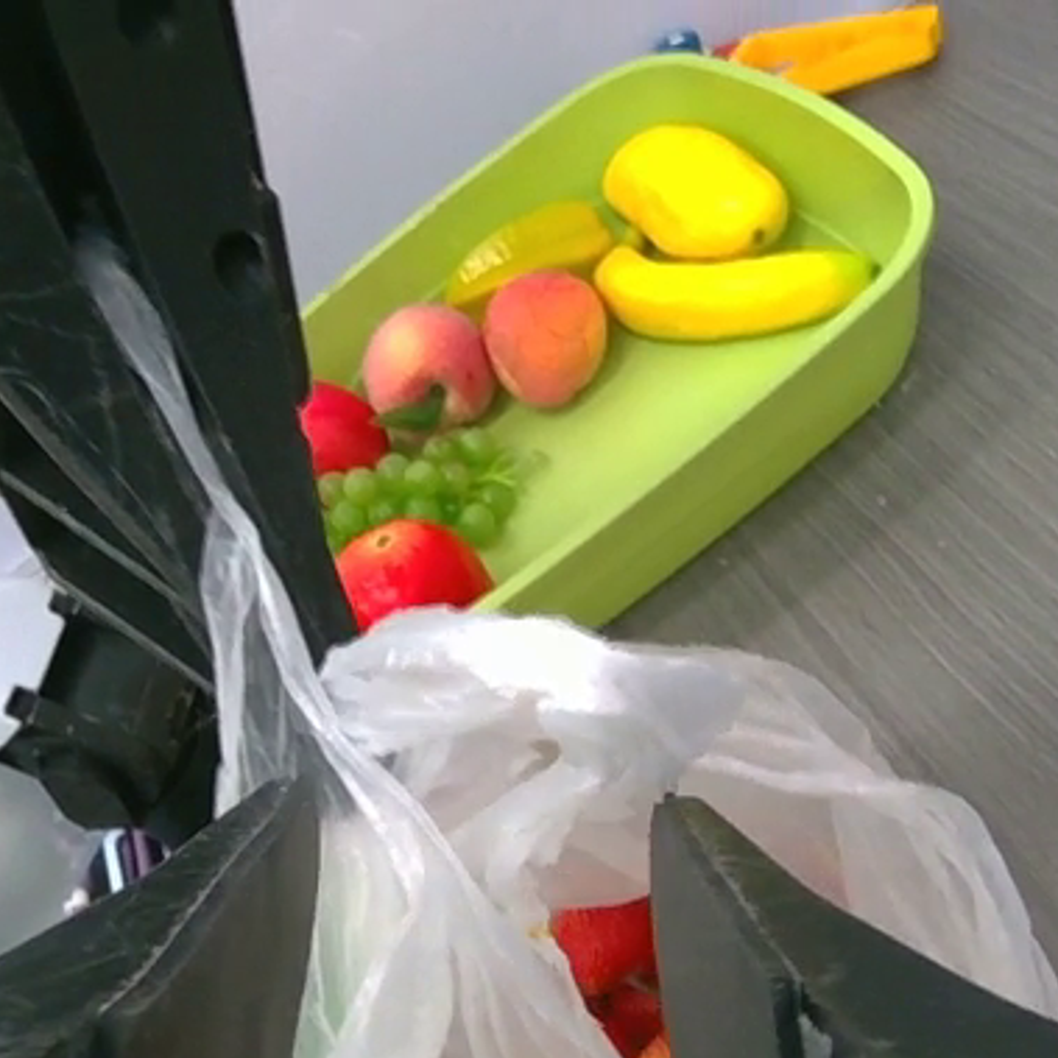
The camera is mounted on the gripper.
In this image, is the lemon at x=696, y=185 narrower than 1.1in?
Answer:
nope
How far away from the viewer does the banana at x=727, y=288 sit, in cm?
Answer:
approx. 59.1cm
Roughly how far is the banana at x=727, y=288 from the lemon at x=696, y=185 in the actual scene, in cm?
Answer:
approx. 6.5cm
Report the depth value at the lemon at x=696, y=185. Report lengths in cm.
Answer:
approx. 61.4cm
